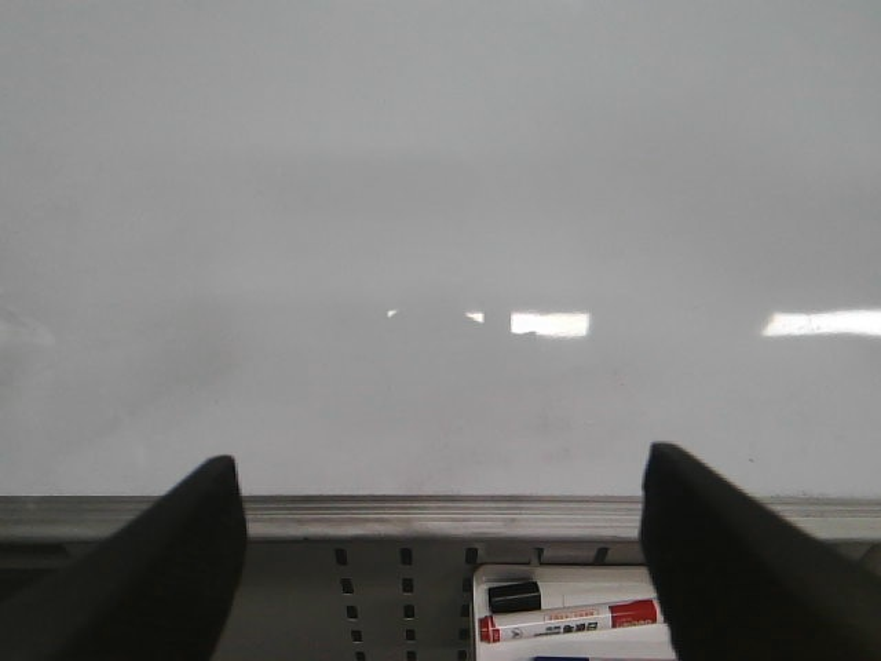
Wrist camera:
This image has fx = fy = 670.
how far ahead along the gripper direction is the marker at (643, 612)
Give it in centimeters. 21.6 centimeters
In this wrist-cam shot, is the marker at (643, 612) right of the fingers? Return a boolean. True
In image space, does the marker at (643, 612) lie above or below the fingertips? Below
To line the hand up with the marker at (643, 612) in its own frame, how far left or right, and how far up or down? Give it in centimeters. 12.0 centimeters right / 23.5 centimeters down
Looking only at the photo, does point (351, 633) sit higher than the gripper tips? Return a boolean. False
